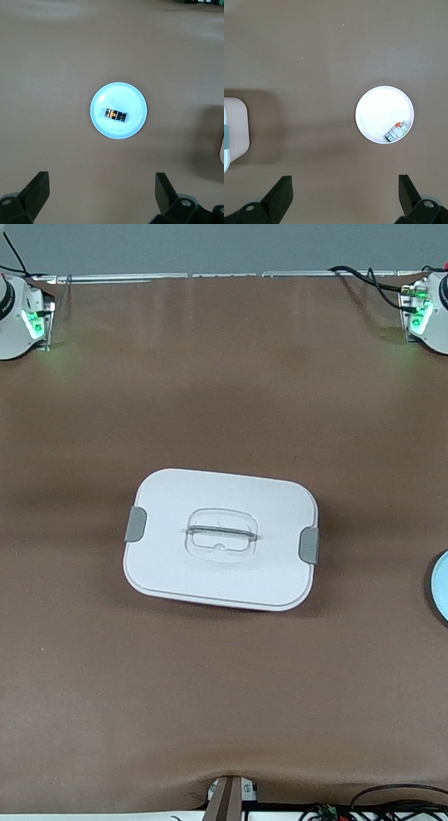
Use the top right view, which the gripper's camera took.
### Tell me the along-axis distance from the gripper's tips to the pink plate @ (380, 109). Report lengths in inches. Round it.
Around 17in

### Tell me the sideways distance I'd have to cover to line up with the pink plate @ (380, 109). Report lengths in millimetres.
Right 88mm

